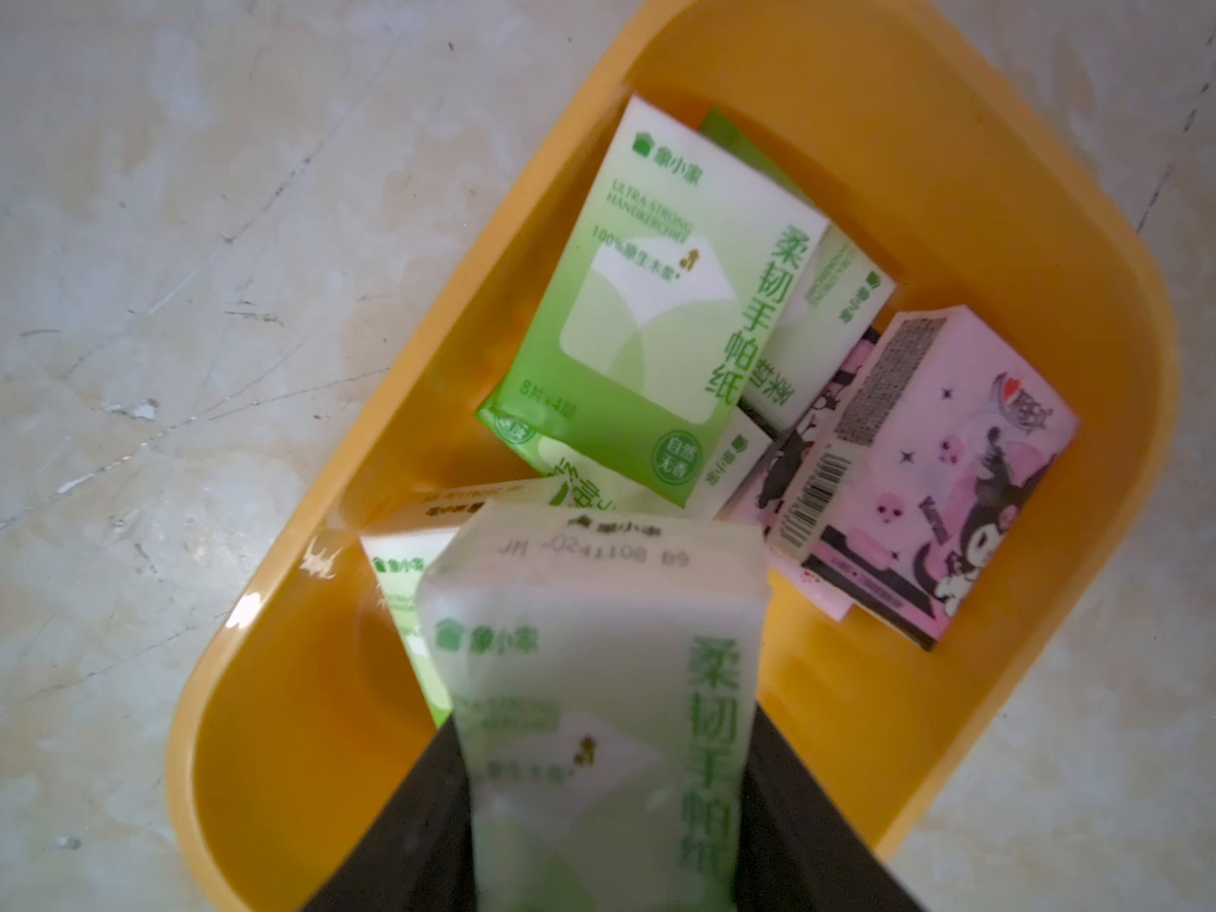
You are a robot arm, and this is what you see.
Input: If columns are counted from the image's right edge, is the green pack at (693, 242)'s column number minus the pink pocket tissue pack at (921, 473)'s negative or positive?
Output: positive
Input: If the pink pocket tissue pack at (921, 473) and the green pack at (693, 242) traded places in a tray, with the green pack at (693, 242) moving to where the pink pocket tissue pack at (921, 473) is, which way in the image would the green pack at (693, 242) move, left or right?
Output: right
